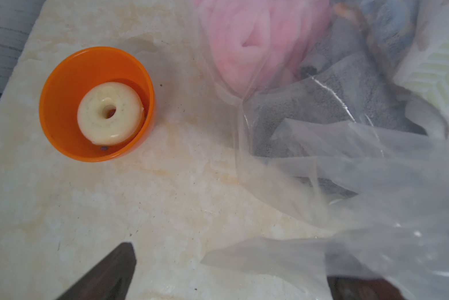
Quick one: fingertip distance to the orange cup at [66, 124] (millimetres)? Number only. Answer: 206
